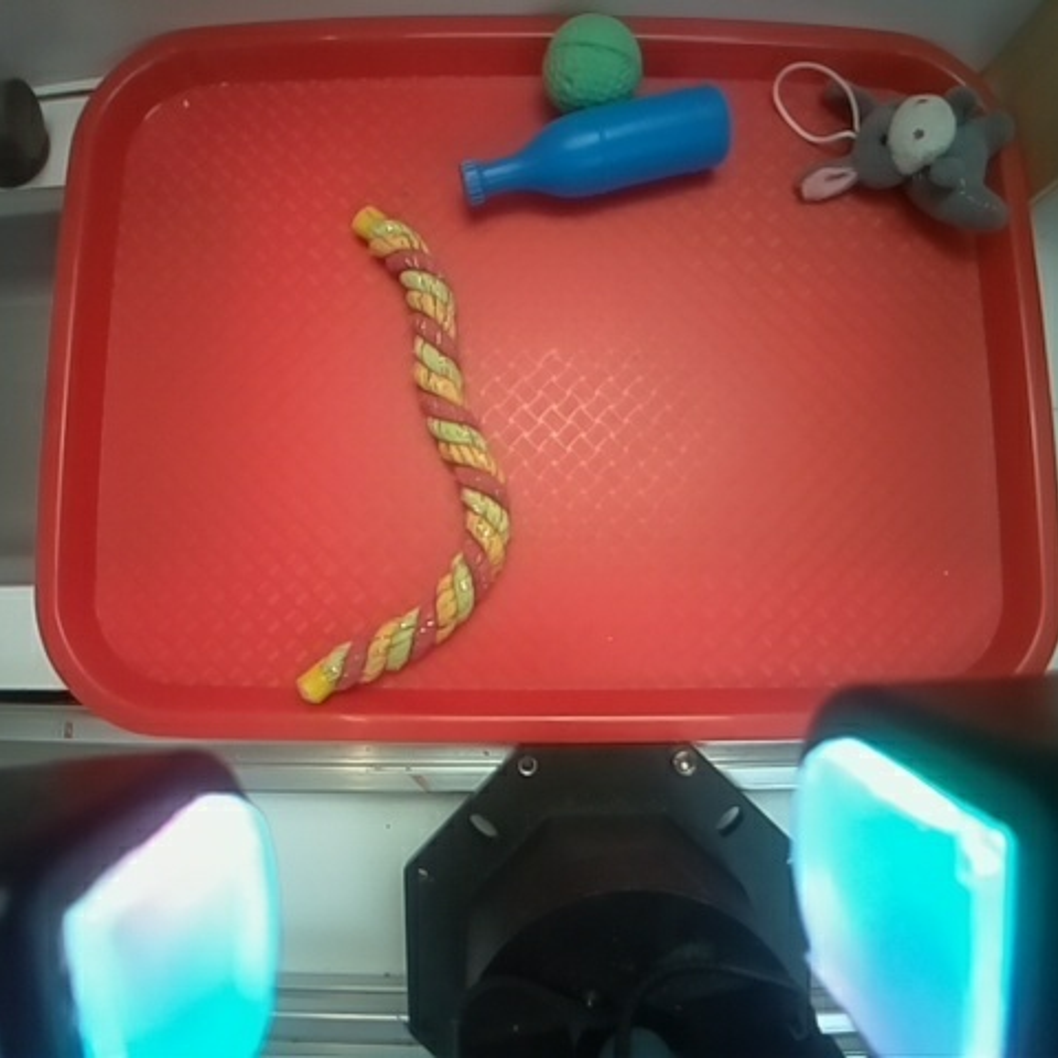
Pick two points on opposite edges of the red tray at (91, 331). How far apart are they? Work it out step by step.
True size ≈ 40.8 cm
Edges: (49, 380), (1045, 380)
Size in the image = 1045 − 49 = 996 px
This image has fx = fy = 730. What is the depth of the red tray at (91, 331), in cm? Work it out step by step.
Depth = focal length × true size ÷ size in the image = 730 × 40.8 ÷ 996 = 29.9 cm
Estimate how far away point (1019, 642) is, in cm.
28.7
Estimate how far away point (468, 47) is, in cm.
30.2
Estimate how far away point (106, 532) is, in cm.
28.9
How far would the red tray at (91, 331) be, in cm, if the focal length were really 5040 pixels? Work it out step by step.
Depth = focal length × true size ÷ size in the image = 5040 × 40.8 ÷ 996 = 206.5 cm
